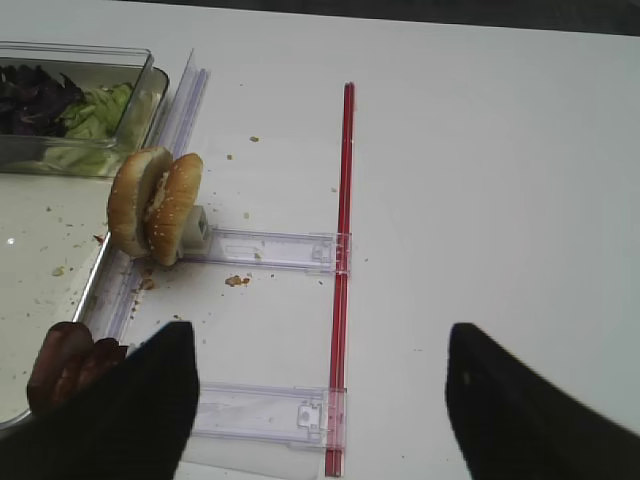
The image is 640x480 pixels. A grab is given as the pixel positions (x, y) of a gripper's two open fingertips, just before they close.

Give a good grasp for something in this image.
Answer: [[97, 224], [213, 171]]

